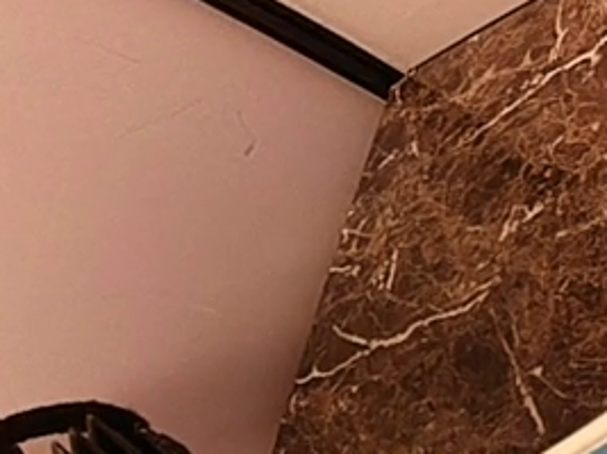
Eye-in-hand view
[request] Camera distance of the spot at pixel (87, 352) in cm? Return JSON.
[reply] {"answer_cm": 72.5}
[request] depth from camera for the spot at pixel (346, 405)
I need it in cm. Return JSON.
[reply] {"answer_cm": 63.5}
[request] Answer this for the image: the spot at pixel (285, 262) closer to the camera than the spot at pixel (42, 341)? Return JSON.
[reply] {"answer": false}
